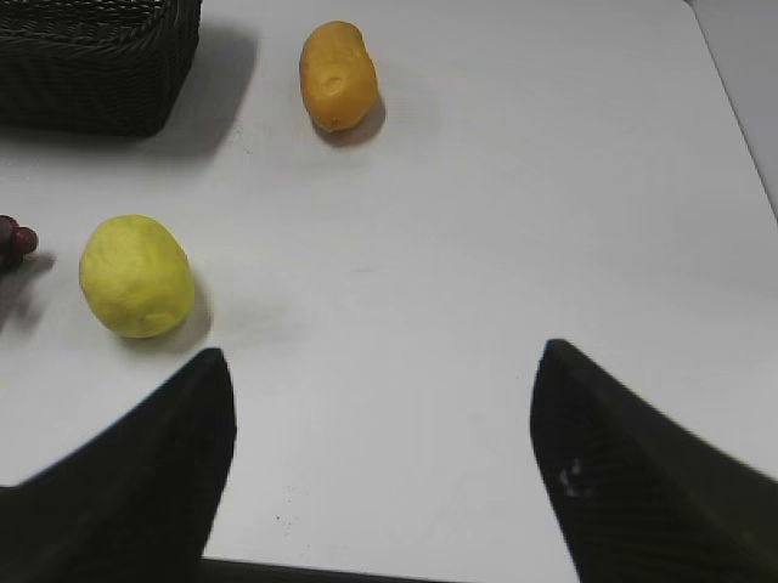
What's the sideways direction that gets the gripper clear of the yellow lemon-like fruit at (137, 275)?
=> right
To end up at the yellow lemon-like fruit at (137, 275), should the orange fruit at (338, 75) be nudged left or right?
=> left
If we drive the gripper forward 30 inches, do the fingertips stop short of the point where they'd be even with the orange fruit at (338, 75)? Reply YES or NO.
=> NO.
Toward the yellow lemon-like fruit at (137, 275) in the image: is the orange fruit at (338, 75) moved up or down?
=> down
